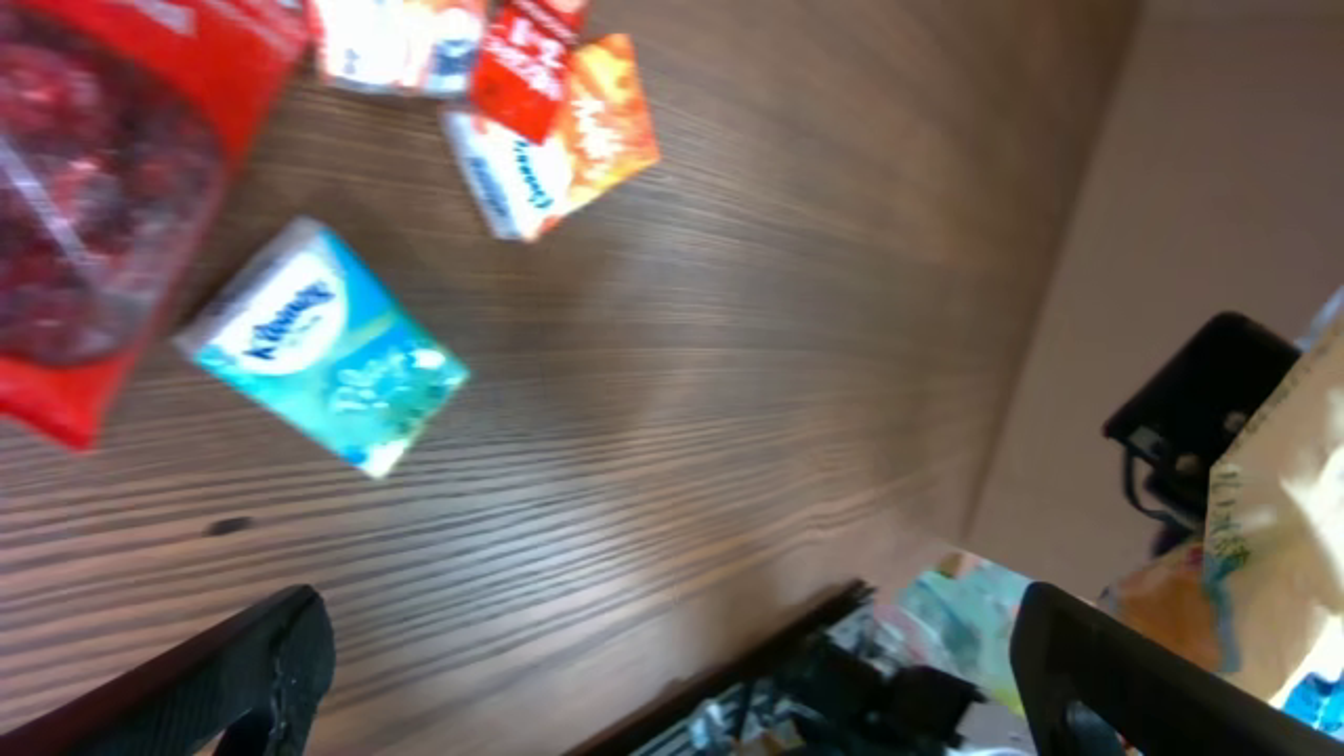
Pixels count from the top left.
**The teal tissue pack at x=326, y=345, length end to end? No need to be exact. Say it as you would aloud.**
Three inches.

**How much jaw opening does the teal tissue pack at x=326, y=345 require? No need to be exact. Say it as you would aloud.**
Two inches.

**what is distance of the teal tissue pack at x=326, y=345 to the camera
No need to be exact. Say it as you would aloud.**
Eight inches.

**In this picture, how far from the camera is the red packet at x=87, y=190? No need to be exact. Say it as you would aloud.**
Six inches.

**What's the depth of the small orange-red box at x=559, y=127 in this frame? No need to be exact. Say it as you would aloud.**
Nine inches.

